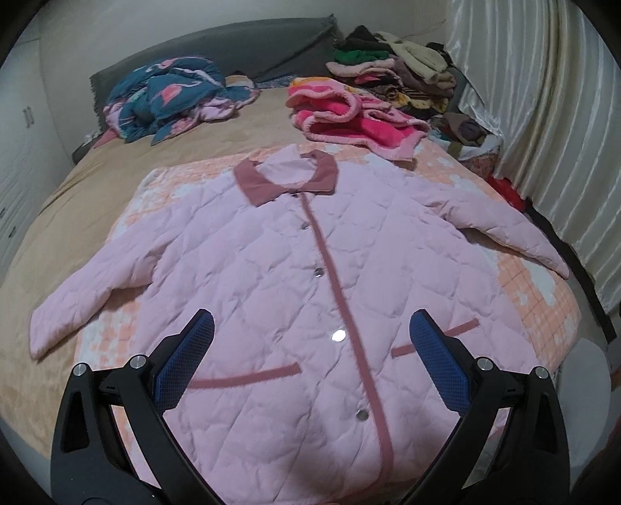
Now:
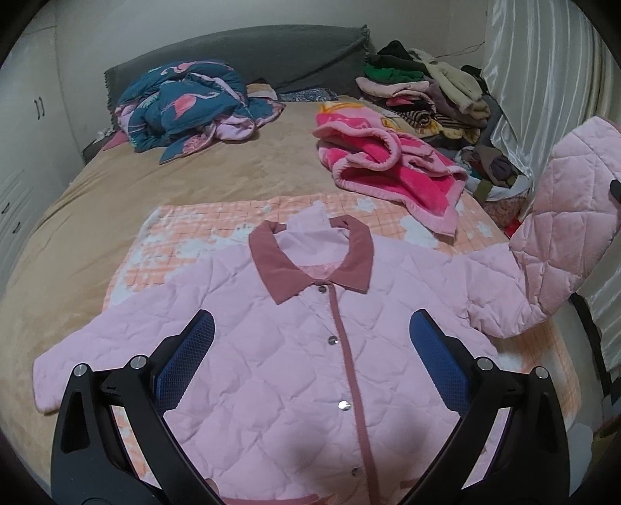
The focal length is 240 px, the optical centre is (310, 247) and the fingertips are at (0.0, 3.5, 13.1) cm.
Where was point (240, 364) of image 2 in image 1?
[225, 251]
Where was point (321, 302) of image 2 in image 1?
[294, 202]
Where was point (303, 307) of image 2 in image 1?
[279, 206]
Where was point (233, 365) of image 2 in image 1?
[219, 252]
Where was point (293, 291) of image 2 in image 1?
[269, 197]
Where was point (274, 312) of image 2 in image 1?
[254, 212]
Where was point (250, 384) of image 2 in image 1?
[234, 264]
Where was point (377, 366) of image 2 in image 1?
[347, 242]
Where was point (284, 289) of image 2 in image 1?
[262, 197]
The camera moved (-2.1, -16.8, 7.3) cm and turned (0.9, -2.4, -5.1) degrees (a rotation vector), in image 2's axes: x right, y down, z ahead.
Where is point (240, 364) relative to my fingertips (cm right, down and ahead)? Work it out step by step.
Match in image 1: (225, 251)
Lens distortion: too large to triangulate
Estimated depth ≈ 30.2 cm
Right of the camera ≈ -9.9 cm
Down from the camera ≈ 16.8 cm
From the fingertips = (right, down, depth) - fingertips = (-9.9, 16.8, 30.2) - (0.0, 3.5, 13.1) = (-9.9, 13.3, 17.1) cm
Would the fingertips close on that exact spot? no
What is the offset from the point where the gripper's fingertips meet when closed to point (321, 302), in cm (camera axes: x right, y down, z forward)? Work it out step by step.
Match in image 1: (294, 202)
Lens distortion: small
Corrected for the turn = (294, 202) rotated by (-0.9, 2.4, 5.1) degrees = (308, 205)
Parallax in y = 205 - 302 = -97 px
Pixels from centre = 205 - 247 = -42 px
Depth = (focal length × move down - pixels from centre × move ahead) / parallax = (240 × (-16.8) - (-42) × 7.3) / (-97) = (-4032 - (-306.6)) / (-97) = -3725.4 / (-97) = 38.4 cm
Right of the camera ≈ 1.8 cm
Down from the camera ≈ 9.0 cm
From the fingertips = (right, down, depth) - fingertips = (1.8, 9.0, 38.4) - (0.0, 3.5, 13.1) = (1.8, 5.5, 25.3) cm
Would the fingertips close on that exact spot? no
